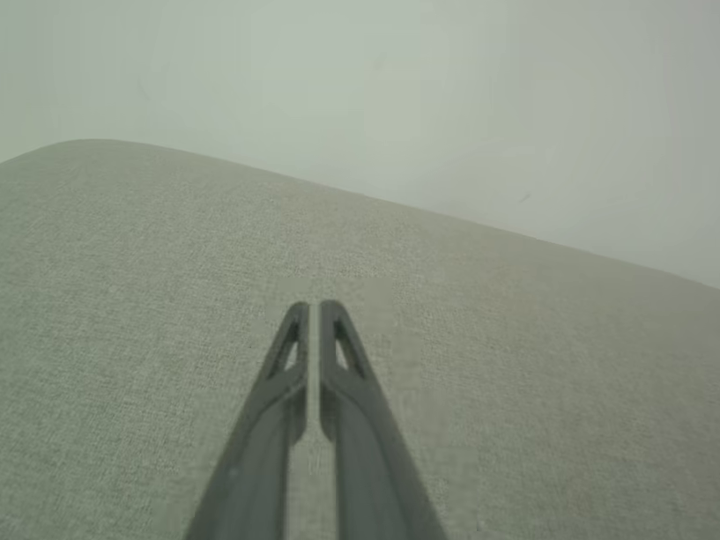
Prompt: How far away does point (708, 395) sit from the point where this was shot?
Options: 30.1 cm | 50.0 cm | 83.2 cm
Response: 30.1 cm

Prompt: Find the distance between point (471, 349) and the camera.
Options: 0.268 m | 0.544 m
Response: 0.268 m

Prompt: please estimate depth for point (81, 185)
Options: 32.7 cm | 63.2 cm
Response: 32.7 cm

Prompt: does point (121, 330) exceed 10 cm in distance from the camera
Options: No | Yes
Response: Yes

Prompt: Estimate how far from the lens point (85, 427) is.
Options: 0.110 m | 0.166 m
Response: 0.166 m

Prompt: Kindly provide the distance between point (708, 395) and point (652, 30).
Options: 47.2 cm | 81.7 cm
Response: 47.2 cm

